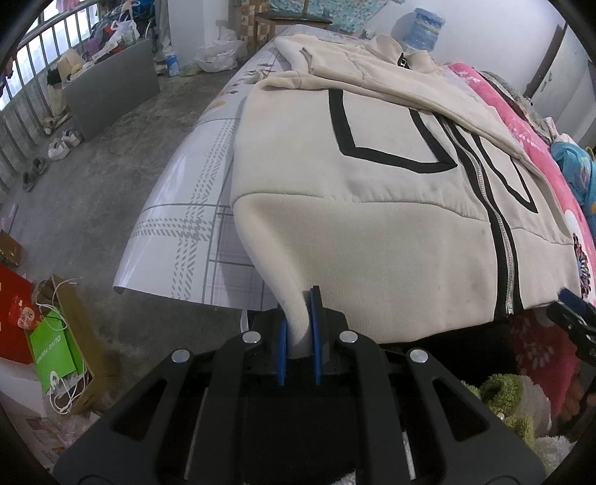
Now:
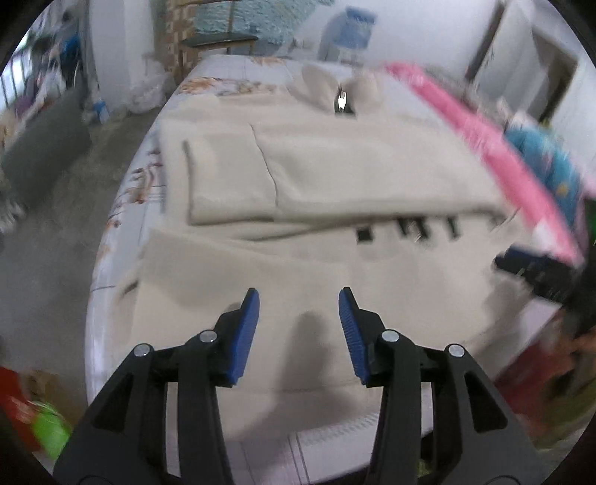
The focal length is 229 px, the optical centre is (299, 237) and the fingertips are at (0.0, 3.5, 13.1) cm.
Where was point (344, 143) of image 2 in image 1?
[405, 78]
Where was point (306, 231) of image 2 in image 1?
[382, 101]
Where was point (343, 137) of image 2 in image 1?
[405, 76]
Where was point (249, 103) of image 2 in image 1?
[339, 47]
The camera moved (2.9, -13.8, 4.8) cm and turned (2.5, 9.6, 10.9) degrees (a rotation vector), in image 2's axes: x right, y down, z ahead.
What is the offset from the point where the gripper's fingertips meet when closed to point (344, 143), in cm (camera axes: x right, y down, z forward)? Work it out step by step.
Match in image 1: (405, 78)
Lens distortion: too large to triangulate
Depth ≈ 24.8 cm
Right of the camera ≈ 5.2 cm
Down from the camera ≈ -11.0 cm
Offset = (right, down, depth) − fingertips = (5.2, -11.0, 24.8) − (0.0, 3.5, 13.1) = (5.2, -14.5, 11.7) cm
Is that point where the fingertips would close? no
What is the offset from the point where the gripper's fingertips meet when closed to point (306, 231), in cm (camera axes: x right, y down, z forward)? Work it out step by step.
Match in image 1: (382, 101)
Lens distortion: too large to triangulate
Depth ≈ 18.0 cm
Right of the camera = (x − centre x) × depth / focal length = (306 − 299) × 18.0 / 229 = 0.6 cm
Down from the camera = (y − centre y) × depth / focal length = (231 − 237) × 18.0 / 229 = -0.5 cm
Offset = (right, down, depth) − fingertips = (0.6, -0.5, 18.0) − (0.0, 3.5, 13.1) = (0.6, -4.0, 4.9) cm
Is that point where the fingertips would close? no
